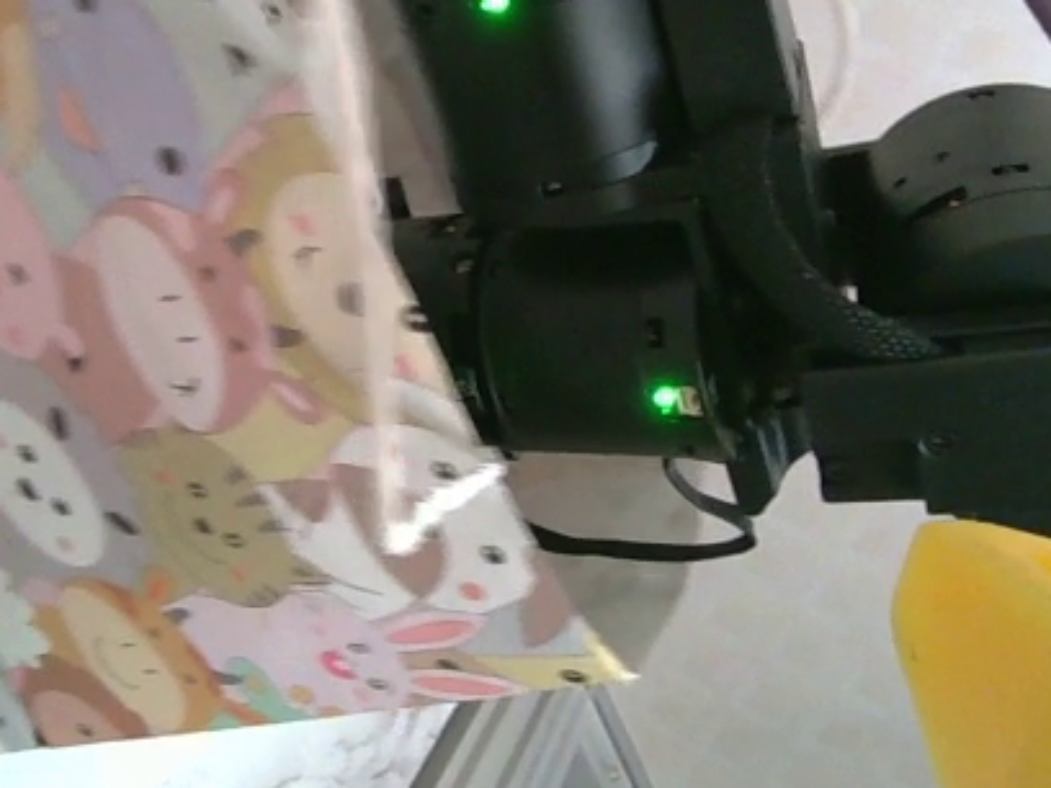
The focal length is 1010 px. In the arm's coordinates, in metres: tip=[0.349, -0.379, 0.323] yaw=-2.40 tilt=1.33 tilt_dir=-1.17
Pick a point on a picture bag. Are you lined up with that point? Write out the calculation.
Picture bag: at (101, 359)
Going straight down, the gripper lands: left of the image
Error right in the image ~ 0.040 m
Error up in the image ~ 0.085 m
Image right, in the arm's axes = (cos(yaw), sin(yaw)) = (cos(-2.40), sin(-2.40)) = (-0.737, -0.675)
Image up, in the arm's axes = (-sin(yaw), cos(yaw)) = (0.675, -0.737)
Move = error right * image right + error up * image up = 0.040 * (-0.737, -0.675) + 0.085 * (0.675, -0.737) = (0.028, -0.090) m
Target = tip + move = (0.349, -0.379) + (0.028, -0.090) = (0.377, -0.469) m
Length of the move = sqrt(0.028**2 + (-0.090)**2) = 0.094 m
Lined up (within 0.02 m)? 0.094 >= 0.02, so no
